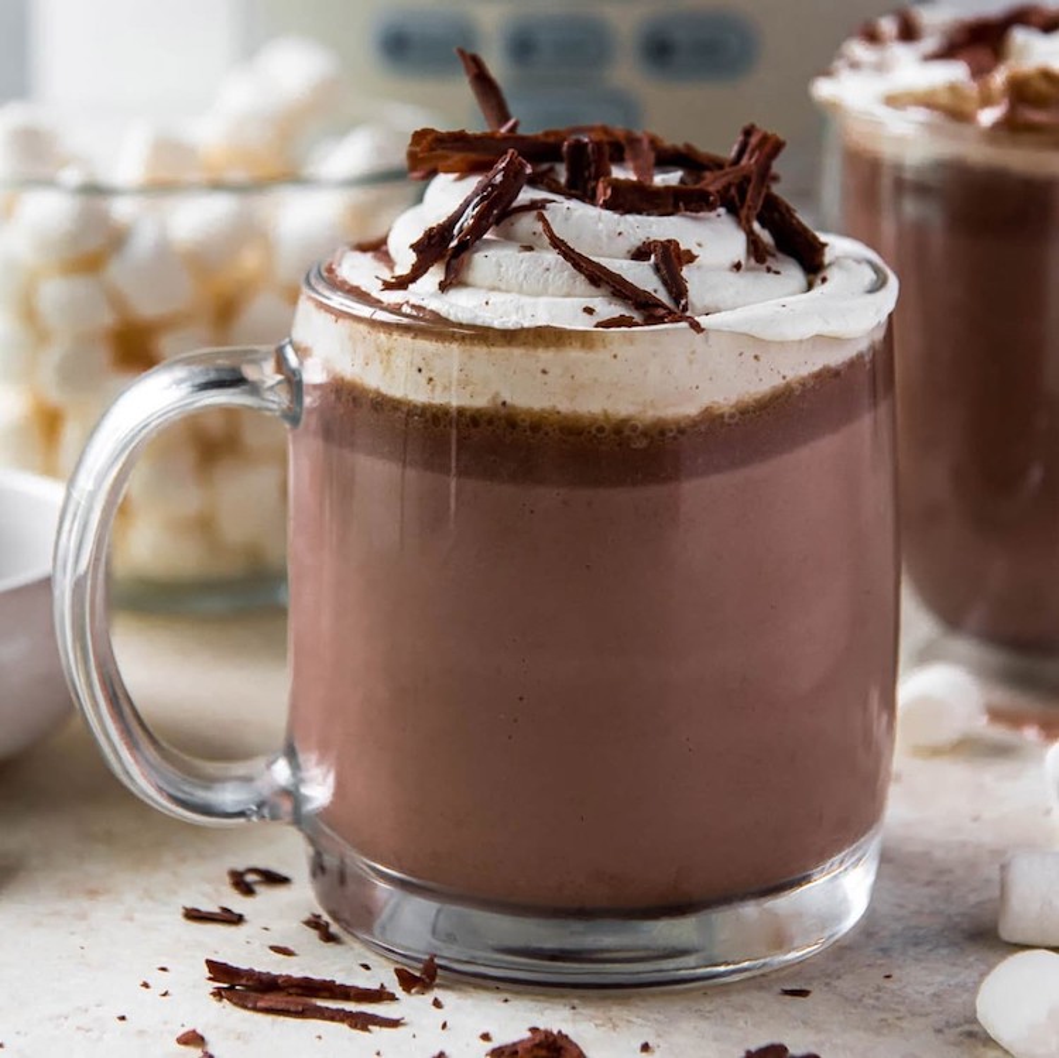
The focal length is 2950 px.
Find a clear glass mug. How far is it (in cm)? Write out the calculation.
Location: (547, 642)
Endpoints: (78, 472), (886, 760)
Span in the image = sqrt((886 - 78)^2 + (760 - 472)^2) = 858 px
Real span ≈ 11.6 cm
Depth = focal length * real span / span in the image = 2950 * 11.6 / 858 = 39.9 cm
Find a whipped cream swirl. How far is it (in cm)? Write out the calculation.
Location: (613, 240)
Endpoints: (346, 253), (893, 291)
Span in the image = sqrt((893 - 346)^2 + (291 - 253)^2) = 548 px
Real span ≈ 7.4 cm
Depth = focal length * real span / span in the image = 2950 * 7.4 / 548 = 39.8 cm
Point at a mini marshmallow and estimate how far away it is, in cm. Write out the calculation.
Location: (60, 226)
Endpoints: (12, 225), (113, 228)
Span in the image = sqrt((113 - 12)^2 + (228 - 225)^2) = 101 px
Real span ≈ 1.8 cm
Depth = focal length * real span / span in the image = 2950 * 1.8 / 101 = 52.6 cm
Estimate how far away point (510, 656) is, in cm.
39.1
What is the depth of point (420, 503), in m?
0.393
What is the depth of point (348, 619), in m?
0.406
